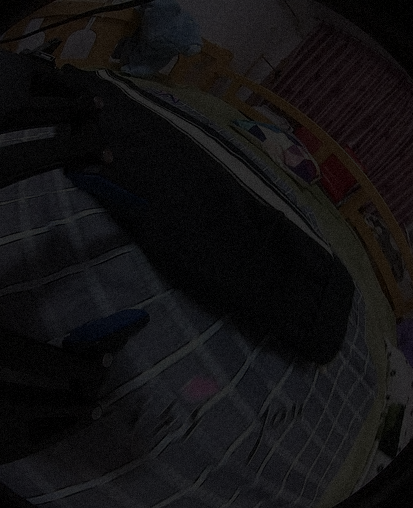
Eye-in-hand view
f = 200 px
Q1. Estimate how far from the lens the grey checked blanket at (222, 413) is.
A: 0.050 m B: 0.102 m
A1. B

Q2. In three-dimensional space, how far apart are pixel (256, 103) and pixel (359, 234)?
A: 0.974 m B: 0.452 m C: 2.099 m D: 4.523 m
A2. C

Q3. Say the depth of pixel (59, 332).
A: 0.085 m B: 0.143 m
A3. A

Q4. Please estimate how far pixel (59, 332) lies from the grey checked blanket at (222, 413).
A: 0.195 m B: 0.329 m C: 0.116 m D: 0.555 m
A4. C

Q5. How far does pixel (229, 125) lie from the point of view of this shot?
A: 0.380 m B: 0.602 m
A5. B

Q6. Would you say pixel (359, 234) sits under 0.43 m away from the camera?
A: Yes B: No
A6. B

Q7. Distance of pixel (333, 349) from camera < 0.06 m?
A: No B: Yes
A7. A

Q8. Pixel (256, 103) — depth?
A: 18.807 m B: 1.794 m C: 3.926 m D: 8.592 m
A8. B

